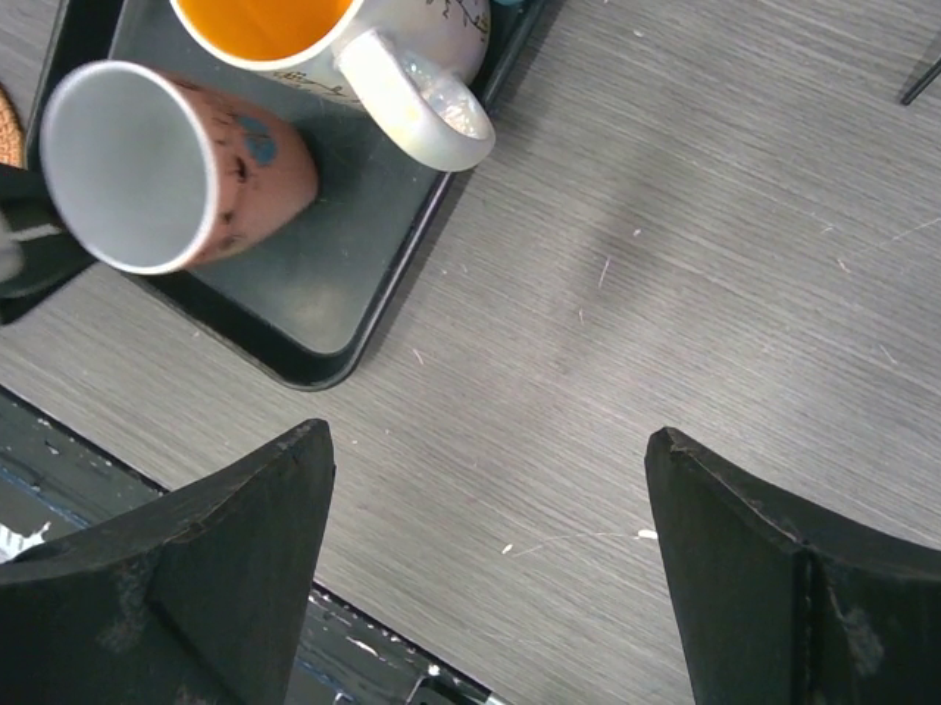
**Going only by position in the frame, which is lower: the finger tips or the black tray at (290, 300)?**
the finger tips

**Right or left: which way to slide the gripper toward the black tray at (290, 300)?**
left

